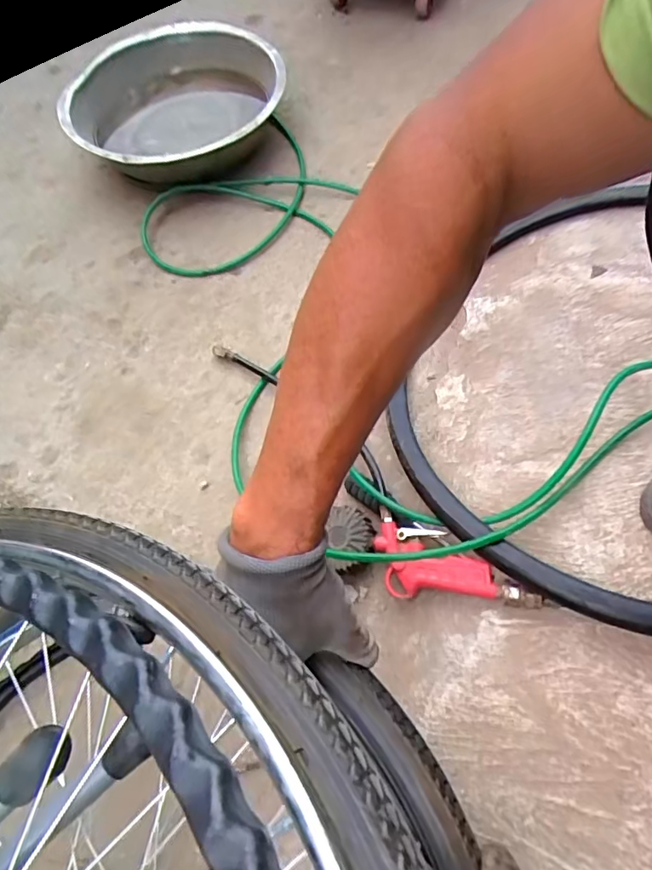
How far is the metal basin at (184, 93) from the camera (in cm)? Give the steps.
Edges: (56, 103), (279, 103)
True span ≈ 39.2 cm
Span in the image = 279 - 56 = 223 px
Focal length ≈ 520 px
Depth = focal length × true span / span in the image = 520 × 39.2 / 223 = 91.4 cm
